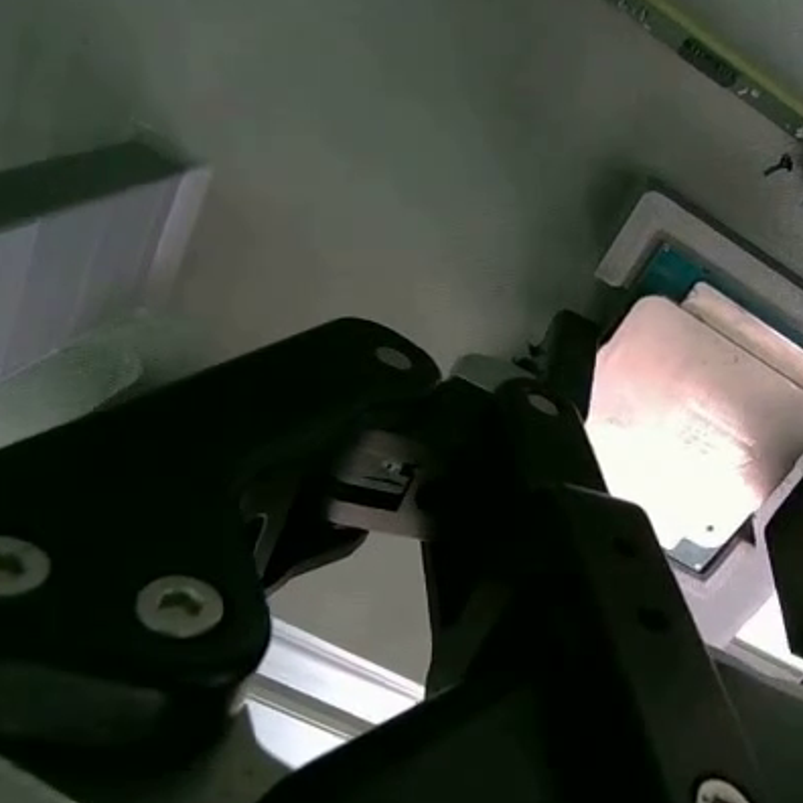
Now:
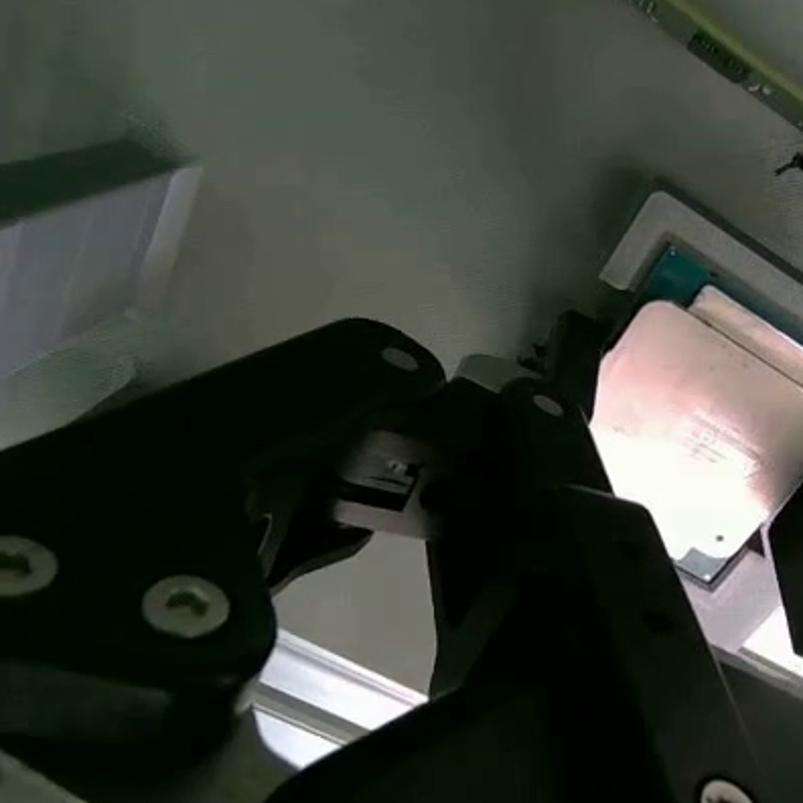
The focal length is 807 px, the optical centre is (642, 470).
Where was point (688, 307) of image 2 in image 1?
[681, 302]
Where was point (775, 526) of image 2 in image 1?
[772, 524]
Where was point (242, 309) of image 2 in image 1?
[247, 307]
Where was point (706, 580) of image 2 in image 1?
[698, 570]
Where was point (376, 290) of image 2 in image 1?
[377, 289]
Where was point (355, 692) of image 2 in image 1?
[358, 685]
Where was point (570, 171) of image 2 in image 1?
[566, 172]
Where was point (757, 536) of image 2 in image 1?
[748, 526]
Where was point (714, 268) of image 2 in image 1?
[707, 265]
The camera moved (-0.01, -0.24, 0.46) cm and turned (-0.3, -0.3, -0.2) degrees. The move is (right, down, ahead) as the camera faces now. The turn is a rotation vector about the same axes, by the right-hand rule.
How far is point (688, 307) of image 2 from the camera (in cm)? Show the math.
Match in image 1: (681, 302)
Lens distortion: small
With the camera's turn undone = (681, 302) rotated by (0.3, 0.3, 0.2) degrees = (686, 298)
Shift in y = 298 - 307 = -9 px, too small to triangulate
Estimated depth ~ 13.9 cm
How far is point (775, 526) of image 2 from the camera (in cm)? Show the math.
Match in image 1: (772, 524)
Lens distortion: small
With the camera's turn undone = (772, 524) rotated by (0.3, 0.3, 0.2) degrees = (776, 520)
Shift in y = 520 - 526 = -6 px, too small to triangulate
Estimated depth ~ 16.1 cm
